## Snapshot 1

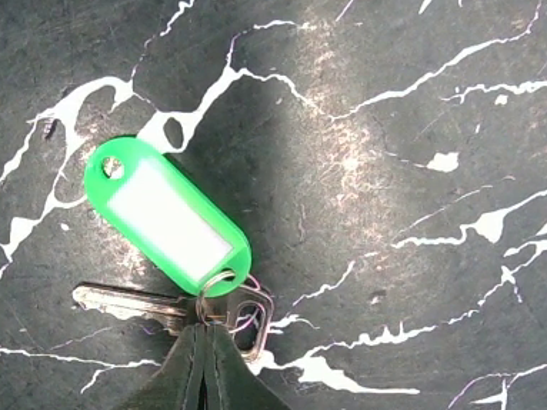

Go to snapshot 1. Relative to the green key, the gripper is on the right.
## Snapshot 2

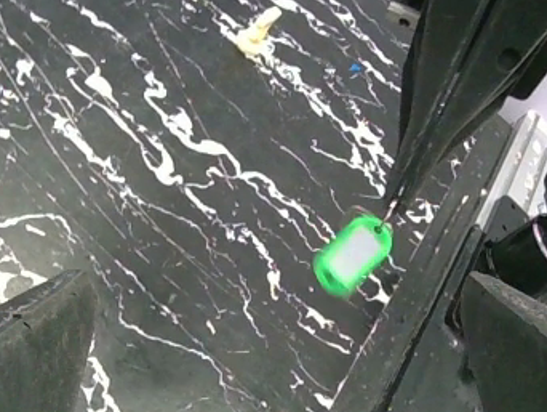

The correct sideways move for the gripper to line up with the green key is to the right.
